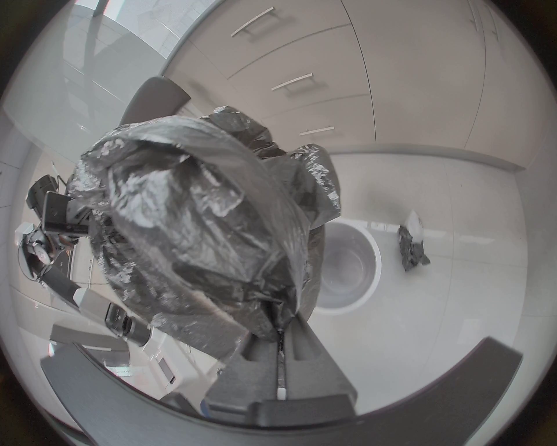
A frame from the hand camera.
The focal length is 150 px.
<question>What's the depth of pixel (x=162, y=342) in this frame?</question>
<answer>0.294 metres</answer>
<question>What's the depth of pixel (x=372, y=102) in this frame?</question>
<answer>0.357 metres</answer>
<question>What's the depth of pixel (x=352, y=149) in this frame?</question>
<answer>0.651 metres</answer>
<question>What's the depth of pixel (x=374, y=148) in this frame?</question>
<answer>0.590 metres</answer>
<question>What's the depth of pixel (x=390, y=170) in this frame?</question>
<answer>0.545 metres</answer>
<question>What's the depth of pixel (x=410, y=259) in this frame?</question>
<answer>0.353 metres</answer>
